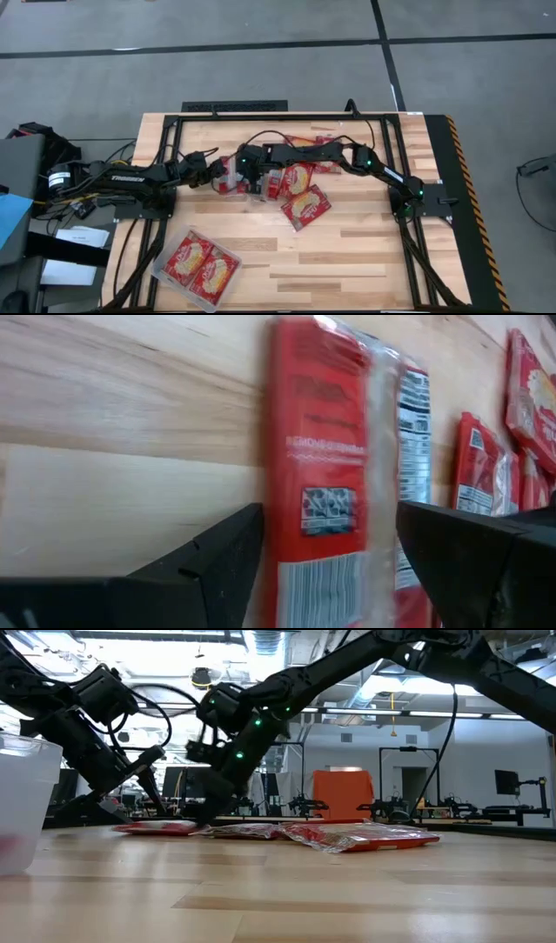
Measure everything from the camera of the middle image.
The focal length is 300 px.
how far left-right is the red popcorn bag located at column 339, row 508 relative to the hand -> 5 mm right
How far forward must the end effector still travel before its fingertips draw level with the red popcorn bag located at column 339, row 508? -> approximately 6 mm
